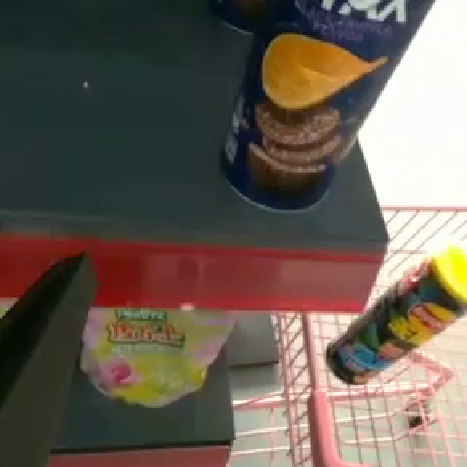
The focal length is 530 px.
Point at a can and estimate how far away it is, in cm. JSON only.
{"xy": [328, 42], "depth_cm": 20.8}
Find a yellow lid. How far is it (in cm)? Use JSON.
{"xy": [459, 270], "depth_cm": 47.2}
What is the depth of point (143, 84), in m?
0.325
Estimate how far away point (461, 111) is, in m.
2.134
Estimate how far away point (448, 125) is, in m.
2.059
